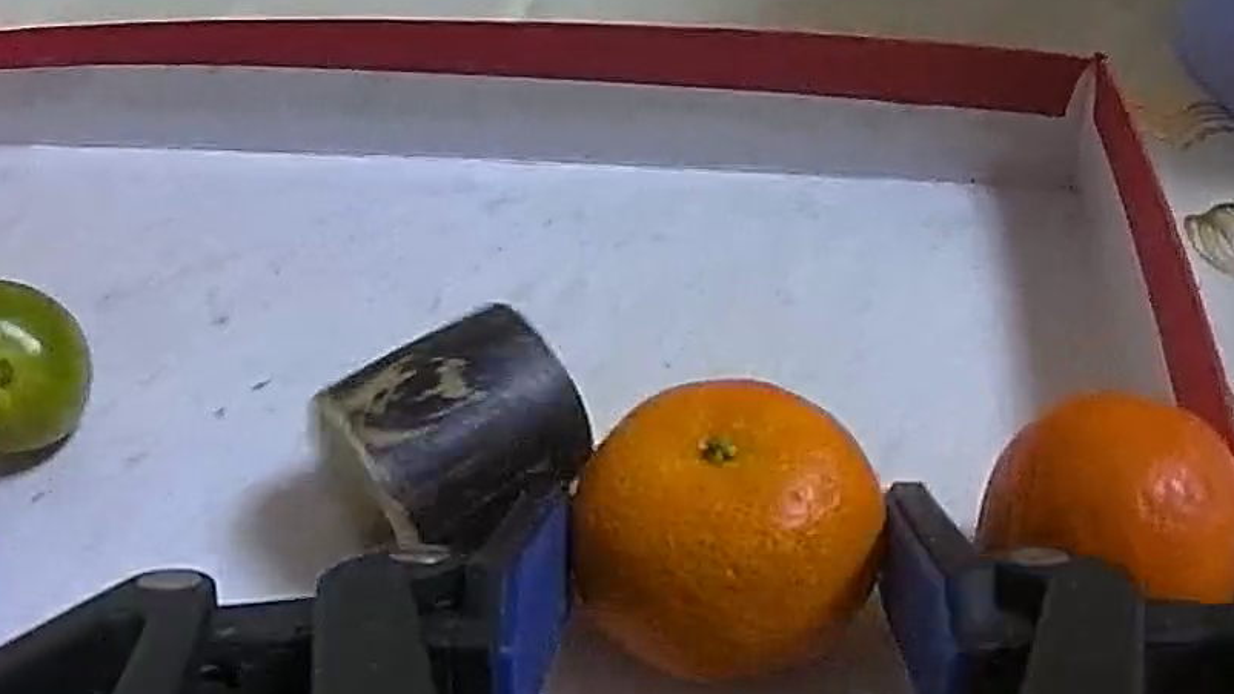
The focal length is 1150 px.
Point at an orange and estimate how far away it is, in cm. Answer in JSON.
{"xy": [727, 516], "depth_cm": 12.6}
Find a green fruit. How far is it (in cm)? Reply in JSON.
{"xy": [2, 350], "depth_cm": 17.7}
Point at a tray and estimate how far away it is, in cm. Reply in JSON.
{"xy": [932, 240], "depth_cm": 24.1}
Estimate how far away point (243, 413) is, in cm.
20.4
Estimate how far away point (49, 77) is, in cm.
26.6
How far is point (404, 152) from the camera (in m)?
0.267
